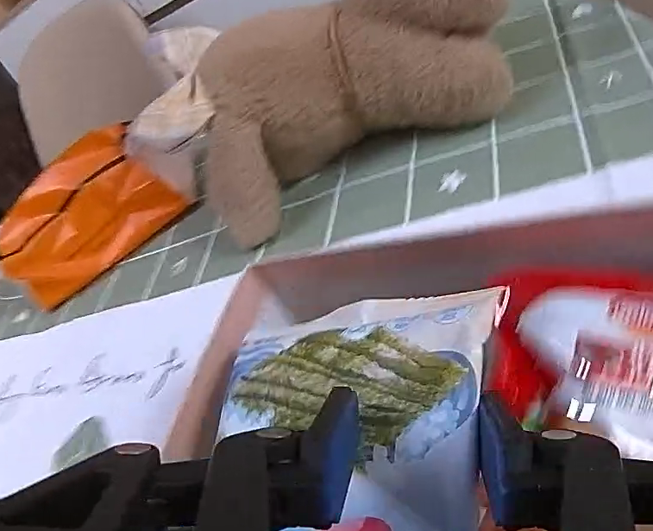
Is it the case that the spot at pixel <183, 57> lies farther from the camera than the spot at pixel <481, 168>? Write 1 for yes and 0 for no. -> 1
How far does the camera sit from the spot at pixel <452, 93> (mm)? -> 340 millimetres
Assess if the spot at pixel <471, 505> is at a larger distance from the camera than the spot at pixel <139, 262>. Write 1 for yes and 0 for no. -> 0
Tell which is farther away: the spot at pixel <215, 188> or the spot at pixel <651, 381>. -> The spot at pixel <215, 188>
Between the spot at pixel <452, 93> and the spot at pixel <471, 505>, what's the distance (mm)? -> 254 millimetres
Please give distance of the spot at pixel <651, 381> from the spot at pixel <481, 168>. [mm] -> 192 millimetres
